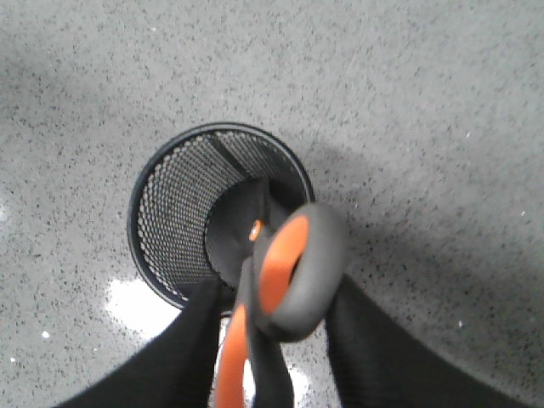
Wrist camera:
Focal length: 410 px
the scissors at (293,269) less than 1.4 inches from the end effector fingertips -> Yes
